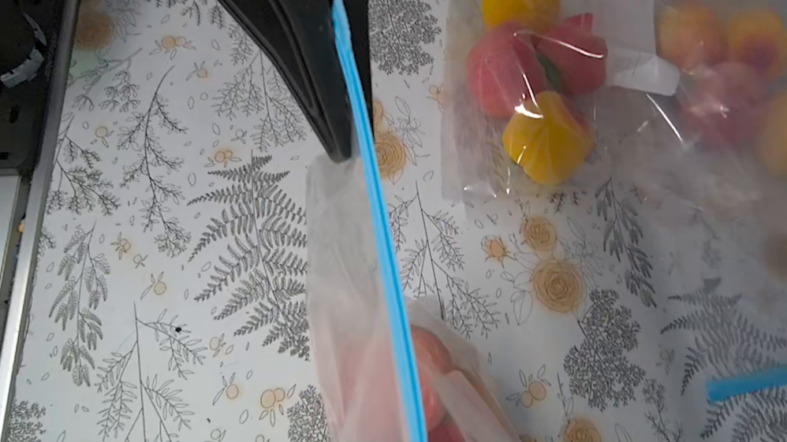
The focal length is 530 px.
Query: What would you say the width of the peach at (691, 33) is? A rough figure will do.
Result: The physical width of the peach at (691, 33) comes out to 6 cm.
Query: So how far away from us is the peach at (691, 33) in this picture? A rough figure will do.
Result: Looking through the camera, the peach at (691, 33) is about 44 cm away.
